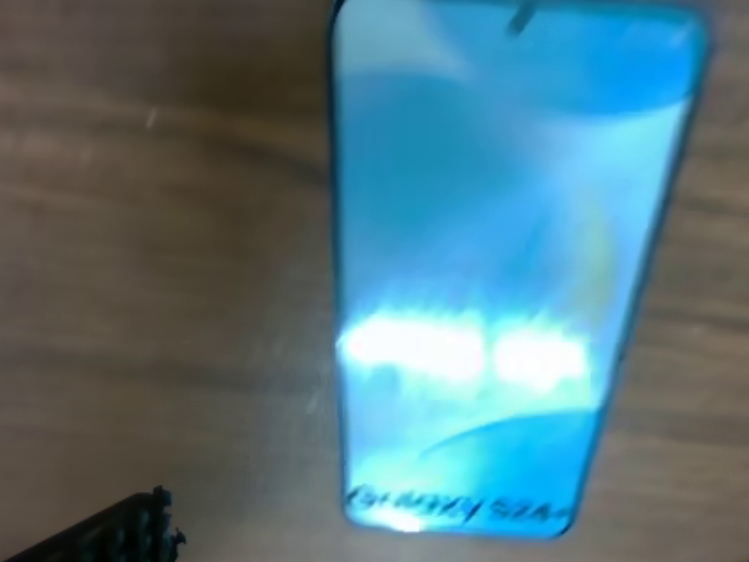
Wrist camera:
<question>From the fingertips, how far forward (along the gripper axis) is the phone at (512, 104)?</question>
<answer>57mm</answer>
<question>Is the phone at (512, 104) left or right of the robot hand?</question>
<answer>Right</answer>
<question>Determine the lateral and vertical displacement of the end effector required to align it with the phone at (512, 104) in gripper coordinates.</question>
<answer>14mm right / 60mm up</answer>
